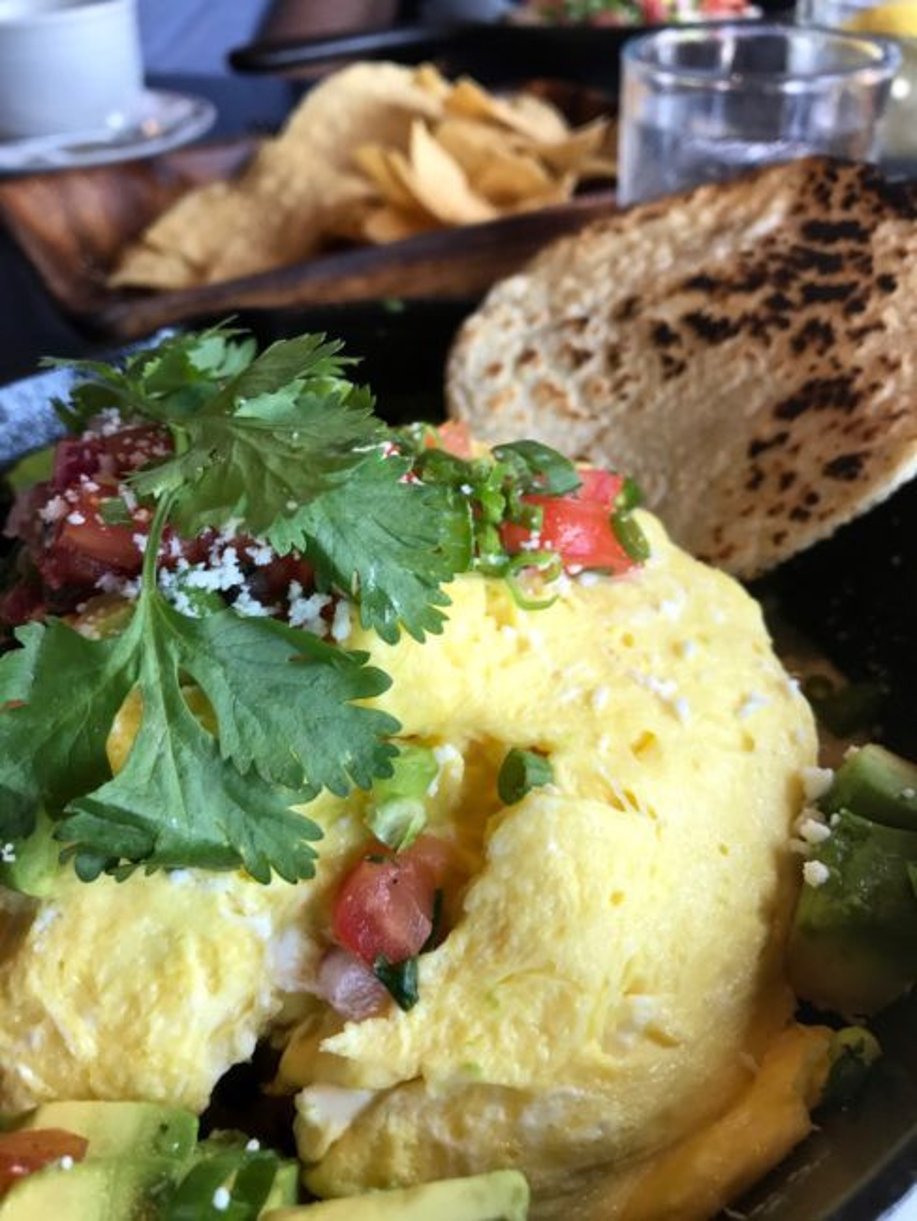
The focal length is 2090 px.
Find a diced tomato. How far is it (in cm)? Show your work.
Position in the image: (572, 534)
Endpoints: (504, 523), (632, 560)
Span in pixels = √((632 − 504)² + (560 − 523)²) = 133 px
True span ≈ 2.4 cm
Distance from the camera = focal length × true span ÷ span in pixels = 2090 × 2.4 ÷ 133 = 37.7 cm
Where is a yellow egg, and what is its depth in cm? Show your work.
Position in the image: (589, 881)
Endpoints: (493, 1163), (690, 560)
Span in pixels = √((690 − 493)² + (1163 − 560)²) = 634 px
True span ≈ 10.2 cm
Distance from the camera = focal length × true span ÷ span in pixels = 2090 × 10.2 ÷ 634 = 33.6 cm
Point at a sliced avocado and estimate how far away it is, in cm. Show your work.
Position in the image: (123, 1128)
Endpoints: (27, 1116), (196, 1137)
Span in pixels = √((196 − 27)² + (1137 − 1116)²) = 170 px
True span ≈ 2.6 cm
Distance from the camera = focal length × true span ÷ span in pixels = 2090 × 2.6 ÷ 170 = 32.0 cm
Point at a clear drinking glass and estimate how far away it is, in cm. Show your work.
Position in the image: (743, 100)
Endpoints: (622, 126), (897, 66)
Span in pixels = √((897 − 622)² + (126 − 66)²) = 281 px
True span ≈ 7.5 cm
Distance from the camera = focal length × true span ÷ span in pixels = 2090 × 7.5 ÷ 281 = 55.8 cm
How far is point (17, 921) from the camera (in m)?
0.335
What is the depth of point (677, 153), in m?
0.566
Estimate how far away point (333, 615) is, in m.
0.343
